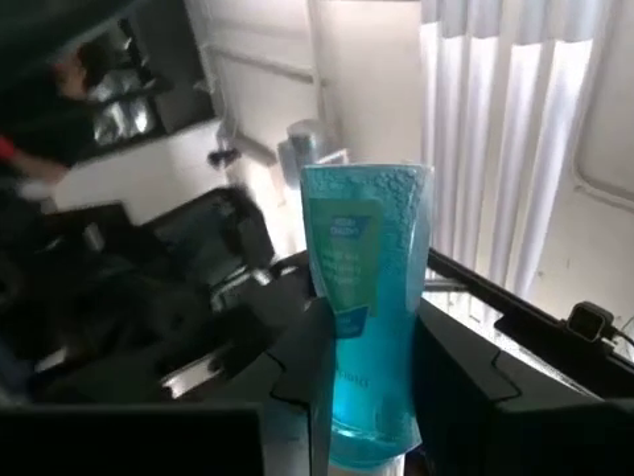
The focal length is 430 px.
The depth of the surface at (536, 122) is 1.5 m.
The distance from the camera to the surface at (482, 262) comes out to 2.0 m.
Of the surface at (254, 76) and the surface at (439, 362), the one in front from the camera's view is the surface at (439, 362).
